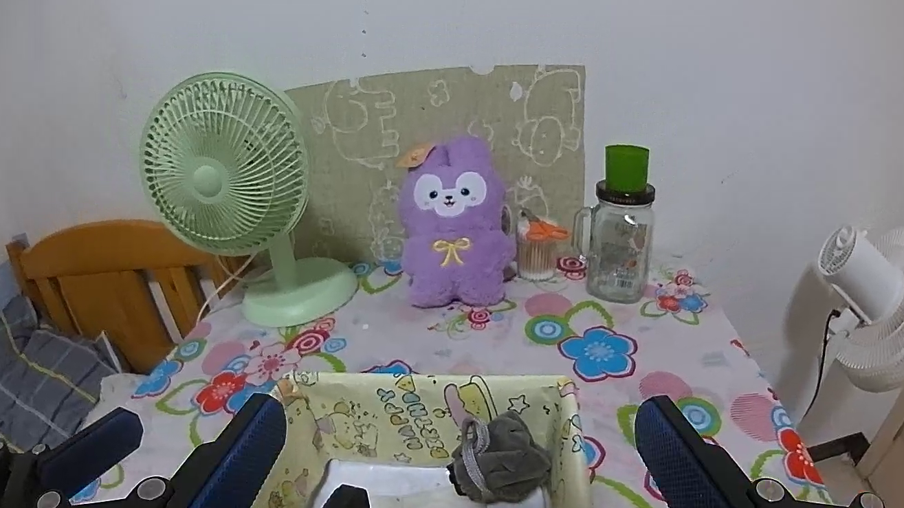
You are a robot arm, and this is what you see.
Input: Can you tell me if the green desk fan is right or left of the purple plush toy in this shot?
Output: Left
Input: I need the green desk fan at the yellow cartoon-print fabric box @ (580, 502). Do I move it left or right in the picture?
Output: Right
Input: Regarding the picture, is the yellow cartoon-print fabric box @ (580, 502) down or up from the green desk fan?
Output: Down
Input: For the purple plush toy to reach the yellow cartoon-print fabric box @ (580, 502), which vertical direction in the image does it need to move?
Output: Down
Input: With the gripper fingers opening to 2 inches, is the purple plush toy narrow enough to fit between them? Yes or no?
Output: No
Input: Is the yellow cartoon-print fabric box @ (580, 502) farther from the camera than the green desk fan? Answer farther if so, closer if not.
Output: Closer
Input: If the purple plush toy were pushed to the yellow cartoon-print fabric box @ (580, 502), would it move closer to the viewer or farther from the viewer?
Output: Closer
